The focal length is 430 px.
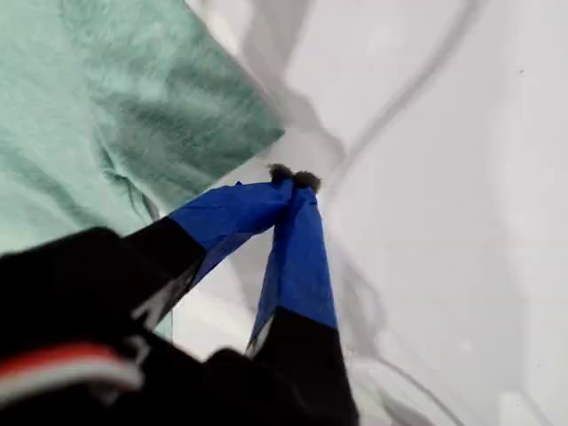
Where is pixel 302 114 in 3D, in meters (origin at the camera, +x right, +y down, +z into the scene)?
(0.010, -0.045, 0.198)

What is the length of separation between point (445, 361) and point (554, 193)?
11.0cm

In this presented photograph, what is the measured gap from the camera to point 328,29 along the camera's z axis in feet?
0.583

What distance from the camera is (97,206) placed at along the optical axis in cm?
26.0

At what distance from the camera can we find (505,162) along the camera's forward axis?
0.182 m

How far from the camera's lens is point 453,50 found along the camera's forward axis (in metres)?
0.168

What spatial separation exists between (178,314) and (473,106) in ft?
0.712

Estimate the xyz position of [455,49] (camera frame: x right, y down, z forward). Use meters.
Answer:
(0.067, -0.063, 0.168)

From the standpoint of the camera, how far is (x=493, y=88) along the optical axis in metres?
0.170

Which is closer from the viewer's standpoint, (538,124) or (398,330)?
(538,124)

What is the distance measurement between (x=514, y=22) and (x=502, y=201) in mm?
73

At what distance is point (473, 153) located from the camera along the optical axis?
0.606 feet

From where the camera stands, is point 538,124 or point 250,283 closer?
point 538,124

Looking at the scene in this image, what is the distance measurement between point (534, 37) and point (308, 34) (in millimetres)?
83

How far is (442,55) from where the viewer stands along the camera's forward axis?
17.0cm

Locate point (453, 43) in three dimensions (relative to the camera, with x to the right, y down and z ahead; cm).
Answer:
(6.5, -6.4, 16.7)

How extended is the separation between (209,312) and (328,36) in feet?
0.604

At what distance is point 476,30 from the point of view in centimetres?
16.2

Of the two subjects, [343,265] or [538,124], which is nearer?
[538,124]

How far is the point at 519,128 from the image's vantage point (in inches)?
6.83
